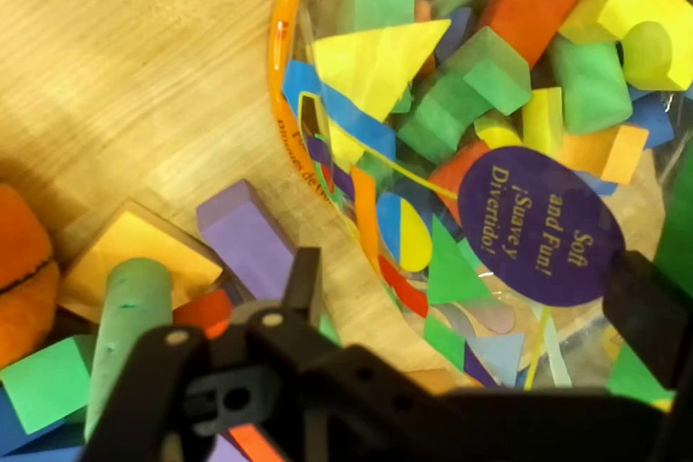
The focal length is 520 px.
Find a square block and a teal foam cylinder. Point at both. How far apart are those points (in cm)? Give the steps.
Square block: pixel (47, 378), depth: about 27.9 cm
Teal foam cylinder: pixel (585, 63), depth: about 30.7 cm
Difference across the image: about 34.9 cm
Depth difference = 30.7 - 27.9 = 2.8 cm
Straight-line distance = sqrt(difference across the image^2 + depth difference^2) = sqrt(34.9^2 + 2.8^2) = 35.0 cm
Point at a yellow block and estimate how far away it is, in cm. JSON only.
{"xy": [629, 10], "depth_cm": 27.2}
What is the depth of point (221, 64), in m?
0.321
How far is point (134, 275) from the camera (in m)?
0.314
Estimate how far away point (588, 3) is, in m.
0.279
